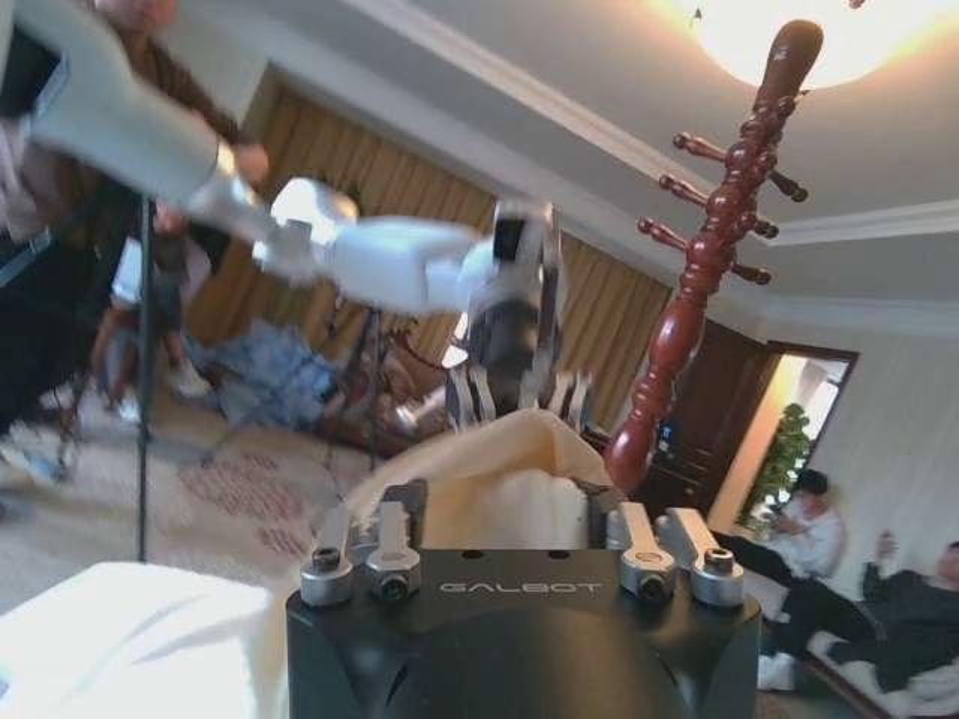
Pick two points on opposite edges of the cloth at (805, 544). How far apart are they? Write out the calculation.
True size ≈ 43.3 cm
Opposite edges: (791, 572), (821, 514)
Size in the image = √((821 − 791)² + (572 − 514)²) = 65 px
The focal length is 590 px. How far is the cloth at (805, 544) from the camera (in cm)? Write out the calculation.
Distance from the camera = focal length × true size / size in the image = 590 × 43.3 / 65 = 393.0 cm
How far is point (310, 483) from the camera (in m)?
3.01
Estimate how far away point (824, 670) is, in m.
2.85
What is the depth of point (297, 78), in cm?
416.7
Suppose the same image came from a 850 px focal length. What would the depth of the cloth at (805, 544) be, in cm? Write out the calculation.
Distance from the camera = focal length × true size / size in the image = 850 × 43.3 / 65 = 566.2 cm
